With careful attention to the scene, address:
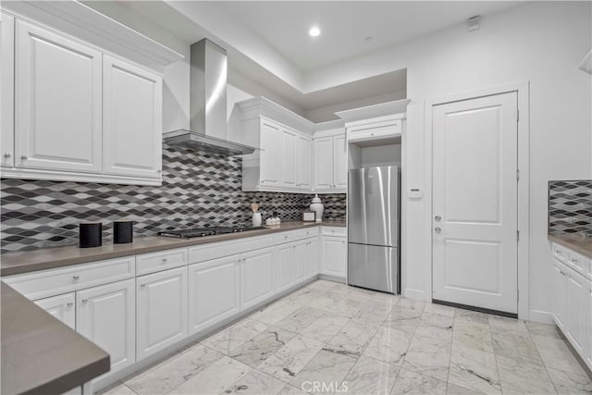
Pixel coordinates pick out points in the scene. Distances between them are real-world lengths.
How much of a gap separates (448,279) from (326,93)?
315 centimetres

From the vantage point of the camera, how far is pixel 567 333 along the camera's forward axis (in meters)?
2.27

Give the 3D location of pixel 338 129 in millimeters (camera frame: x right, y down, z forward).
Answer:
(667, -1085, 4496)

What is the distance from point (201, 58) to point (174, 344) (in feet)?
8.93

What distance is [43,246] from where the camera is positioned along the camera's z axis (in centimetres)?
201

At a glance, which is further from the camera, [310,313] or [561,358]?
[310,313]

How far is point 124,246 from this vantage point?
205 cm

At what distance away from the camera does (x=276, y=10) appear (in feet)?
10.0

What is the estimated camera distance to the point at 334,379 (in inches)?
76.8

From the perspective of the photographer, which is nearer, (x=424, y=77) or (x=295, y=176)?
(x=424, y=77)

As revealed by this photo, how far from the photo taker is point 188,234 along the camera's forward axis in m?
2.52

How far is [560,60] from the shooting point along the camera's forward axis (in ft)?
9.24

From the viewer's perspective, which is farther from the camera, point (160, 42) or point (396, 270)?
point (396, 270)

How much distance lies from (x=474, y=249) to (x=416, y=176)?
1044 millimetres

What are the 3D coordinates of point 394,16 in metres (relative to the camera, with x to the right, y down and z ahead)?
(1.10, -2.03, 3.17)

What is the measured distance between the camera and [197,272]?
2.41 m

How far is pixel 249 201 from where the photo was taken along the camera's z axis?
12.7ft

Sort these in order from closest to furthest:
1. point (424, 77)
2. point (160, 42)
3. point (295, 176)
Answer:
1. point (160, 42)
2. point (424, 77)
3. point (295, 176)

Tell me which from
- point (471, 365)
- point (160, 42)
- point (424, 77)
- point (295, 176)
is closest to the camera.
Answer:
point (471, 365)

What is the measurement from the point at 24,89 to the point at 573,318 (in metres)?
4.05

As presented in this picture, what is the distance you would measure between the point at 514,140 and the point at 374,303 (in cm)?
235

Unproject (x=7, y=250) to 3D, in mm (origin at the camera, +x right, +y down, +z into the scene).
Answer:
(-1911, 350, 1881)

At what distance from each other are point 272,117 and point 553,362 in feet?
12.0
